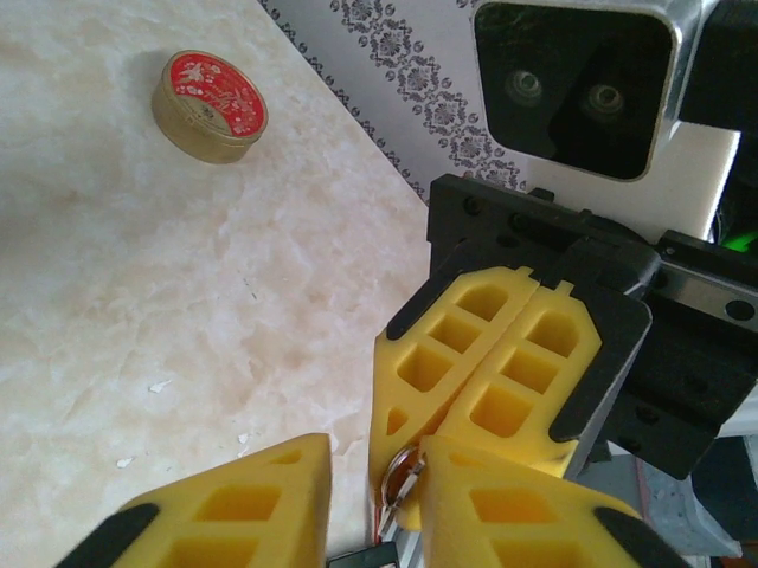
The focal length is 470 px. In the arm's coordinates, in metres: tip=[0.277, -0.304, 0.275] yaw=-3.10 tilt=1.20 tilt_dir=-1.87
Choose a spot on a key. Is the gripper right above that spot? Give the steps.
Key: at (399, 482)
Spot straight below the gripper: (72, 554)
Gap right in the picture ≈ 0.010 m
Gap up in the picture ≈ -0.002 m
Picture right, in the arm's axes = (cos(yaw), sin(yaw)) = (cos(-3.10), sin(-3.10)) = (-0.999, -0.042)
Picture up, in the arm's axes = (-sin(yaw), cos(yaw)) = (0.042, -0.999)
Move = gap right × picture right + gap up × picture up = 0.010 × (-0.999, -0.042) + (-0.002) × (0.042, -0.999) = (-0.010, 0.002) m
New position = tip + move = (0.277, -0.304) + (-0.010, 0.002) = (0.267, -0.302) m
Distance to move = √((-0.010)² + 0.002²) = 0.010 m
Lined up (within 0.02 m)? 0.010 < 0.02, so yes
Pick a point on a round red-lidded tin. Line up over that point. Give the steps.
Round red-lidded tin: at (212, 107)
Spot straight below the gripper: (72, 554)
Gap right in the picture ≈ -0.016 m (measured in the arm's xy plane; from this camera angle, the point appears right of the landing spot)
Gap up in the picture ≈ 0.343 m
Picture right, in the arm's axes = (cos(yaw), sin(yaw)) = (cos(-3.10), sin(-3.10)) = (-0.999, -0.042)
Picture up, in the arm's axes = (-sin(yaw), cos(yaw)) = (0.042, -0.999)
Move = gap right × picture right + gap up × picture up = -0.016 × (-0.999, -0.042) + 0.343 × (0.042, -0.999) = (0.030, -0.342) m
New position = tip + move = (0.277, -0.304) + (0.030, -0.342) = (0.307, -0.646) m
Distance to move = √(0.030² + (-0.342)²) = 0.343 m
Lined up to begin with (within 0.02 m)? 0.343 ≥ 0.02, so no
